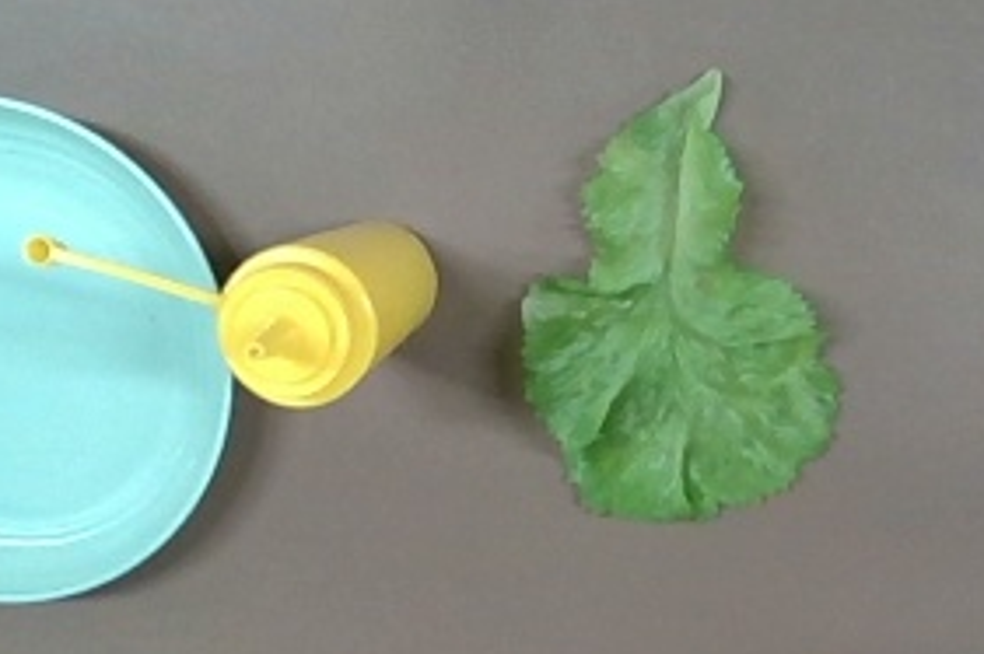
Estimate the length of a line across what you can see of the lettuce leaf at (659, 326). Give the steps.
Physical size: about 14.3 cm
Edge pixels: (595, 165), (731, 506)
Size in the image = sqrt((731 - 595)^2 + (506 - 165)^2) = 367 px
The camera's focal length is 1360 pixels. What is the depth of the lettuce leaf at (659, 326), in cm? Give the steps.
Distance from the camera = focal length * physical size / size in the image = 1360 * 14.3 / 367 = 53.0 cm
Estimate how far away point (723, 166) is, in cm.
49.9
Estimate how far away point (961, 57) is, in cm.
50.1
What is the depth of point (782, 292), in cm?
50.5
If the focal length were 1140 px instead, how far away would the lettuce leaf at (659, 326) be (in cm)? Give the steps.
Distance from the camera = focal length * physical size / size in the image = 1140 * 14.3 / 367 = 44.4 cm
